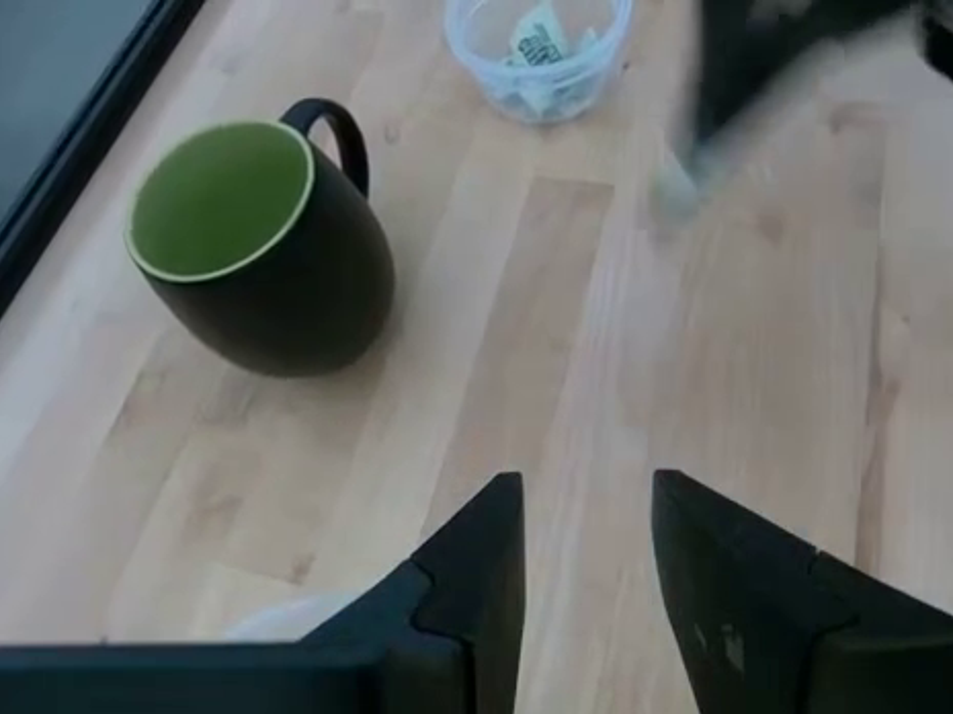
Operator: How far is the fingertip position from the mug?
(a) 0.251 metres (b) 0.442 metres (c) 0.142 metres
Robot: (a)
